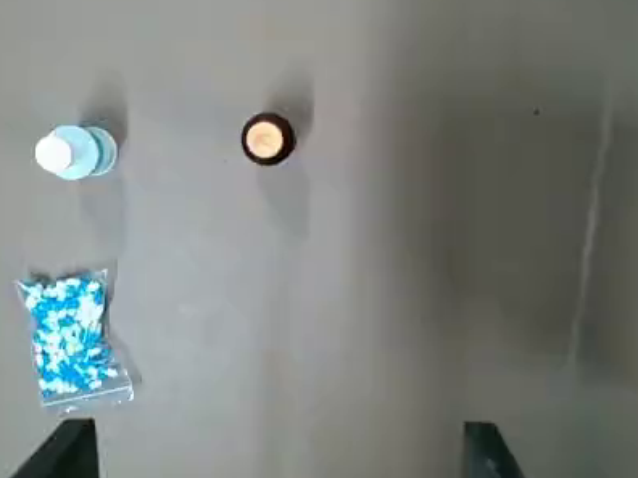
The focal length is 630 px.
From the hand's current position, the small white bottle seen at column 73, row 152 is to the left.
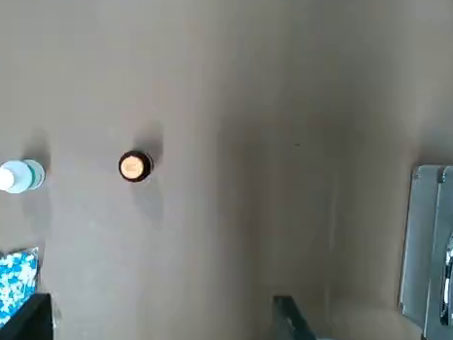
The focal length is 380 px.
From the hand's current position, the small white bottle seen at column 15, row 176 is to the left.
